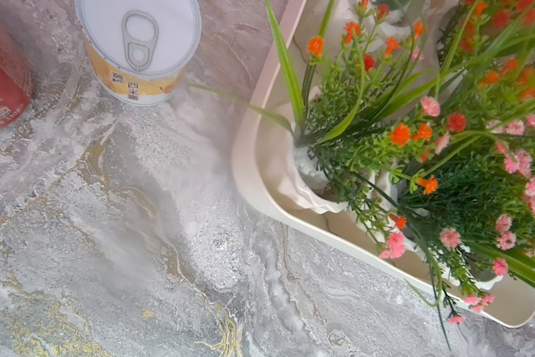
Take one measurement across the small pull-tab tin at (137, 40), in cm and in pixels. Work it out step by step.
Actual size: about 2.0 cm
Opposite edges: (123, 40), (156, 40)
Apparent size = 156 - 123 = 33 px
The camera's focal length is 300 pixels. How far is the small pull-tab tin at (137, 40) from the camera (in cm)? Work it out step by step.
Depth = focal length * actual size / apparent size = 300 * 2.0 / 33 = 18.2 cm
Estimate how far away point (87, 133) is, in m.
0.232
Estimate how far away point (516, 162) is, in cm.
16.5
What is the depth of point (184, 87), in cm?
25.8
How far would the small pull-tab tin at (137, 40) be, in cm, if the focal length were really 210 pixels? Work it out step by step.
Depth = focal length * actual size / apparent size = 210 * 2.0 / 33 = 12.7 cm
